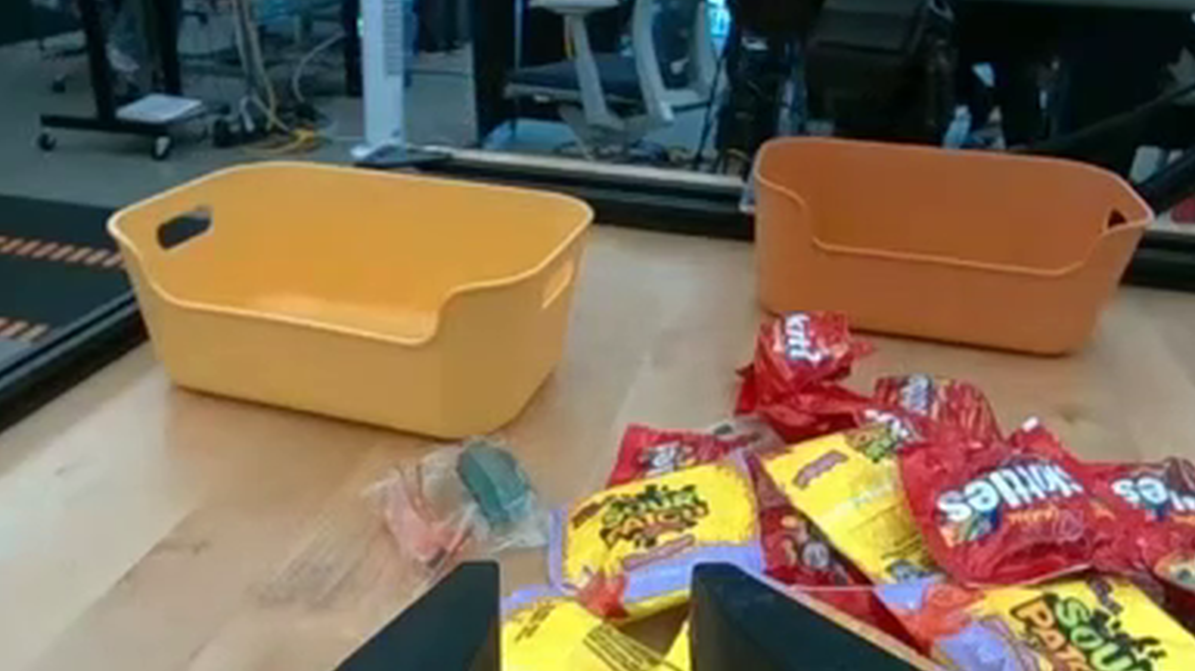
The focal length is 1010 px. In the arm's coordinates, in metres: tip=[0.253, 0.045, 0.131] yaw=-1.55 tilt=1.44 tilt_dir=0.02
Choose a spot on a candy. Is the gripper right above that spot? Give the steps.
Candy: pixel (675, 520)
Spot straight below the gripper: below the image
Gap right in the image ≈ 0.043 m
Gap up in the image ≈ 0.205 m
Image right, in the arm's axes = (cos(yaw), sin(yaw)) = (cos(-1.55), sin(-1.55)) = (0.021, -1.000)
Image up, in the arm's axes = (-sin(yaw), cos(yaw)) = (1.000, 0.021)
Move = gap right * image right + gap up * image up = 0.043 * (0.021, -1.000) + 0.205 * (1.000, 0.021) = (0.206, -0.039) m
New position = tip + move = (0.253, 0.045) + (0.206, -0.039) = (0.459, 0.006) m
Length of the move = sqrt(0.206^2 + (-0.039)^2) = 0.210 m
Lined up (within 0.02 m)? 0.210 >= 0.02, so no
